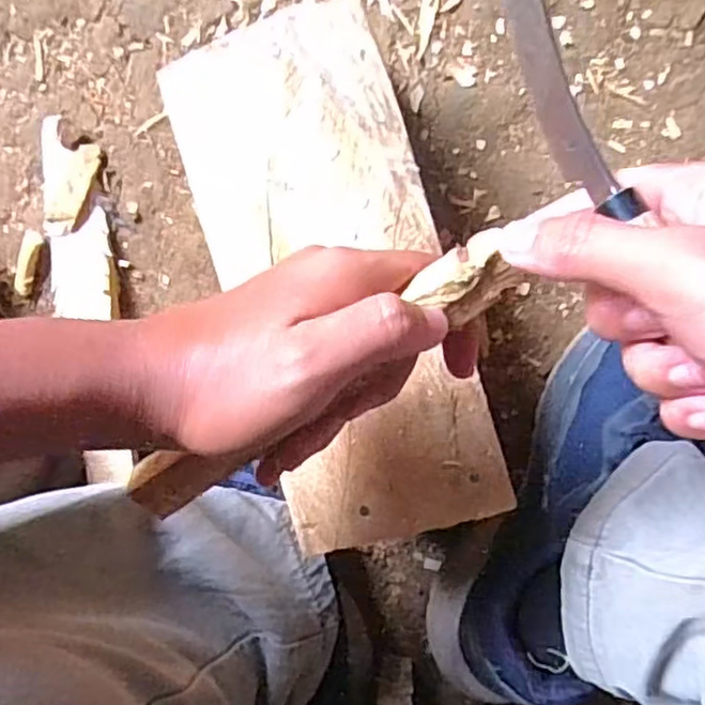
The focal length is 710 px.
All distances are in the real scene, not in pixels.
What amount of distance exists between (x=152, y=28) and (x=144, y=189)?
10.9 centimetres

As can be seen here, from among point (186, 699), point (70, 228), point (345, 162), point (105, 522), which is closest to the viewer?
point (186, 699)

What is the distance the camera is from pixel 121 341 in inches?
9.08

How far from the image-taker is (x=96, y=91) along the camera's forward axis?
50.3 centimetres

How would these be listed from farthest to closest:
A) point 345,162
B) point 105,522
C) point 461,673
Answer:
1. point 461,673
2. point 345,162
3. point 105,522

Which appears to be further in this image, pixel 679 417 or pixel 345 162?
pixel 345 162

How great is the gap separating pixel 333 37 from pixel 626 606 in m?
0.319

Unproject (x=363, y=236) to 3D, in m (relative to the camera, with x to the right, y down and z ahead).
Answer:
(0.005, -0.059, 0.366)

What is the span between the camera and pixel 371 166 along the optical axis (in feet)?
1.194

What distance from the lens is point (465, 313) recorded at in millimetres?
260

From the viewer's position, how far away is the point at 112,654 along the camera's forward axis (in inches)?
10.70

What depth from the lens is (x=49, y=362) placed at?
0.699 feet

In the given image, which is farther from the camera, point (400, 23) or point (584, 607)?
point (400, 23)

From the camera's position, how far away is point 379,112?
365mm

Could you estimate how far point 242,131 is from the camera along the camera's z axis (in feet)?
1.201

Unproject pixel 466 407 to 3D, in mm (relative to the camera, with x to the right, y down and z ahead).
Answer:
(59, 28, 367)

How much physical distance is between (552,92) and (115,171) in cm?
35.2

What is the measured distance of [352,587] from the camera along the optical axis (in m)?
0.518

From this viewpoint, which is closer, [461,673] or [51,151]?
[461,673]

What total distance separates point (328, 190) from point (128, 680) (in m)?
0.239

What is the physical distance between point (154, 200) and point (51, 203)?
2.70 inches

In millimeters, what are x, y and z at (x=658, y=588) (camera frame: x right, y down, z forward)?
(142, 110, 333)

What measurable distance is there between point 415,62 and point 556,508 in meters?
0.297
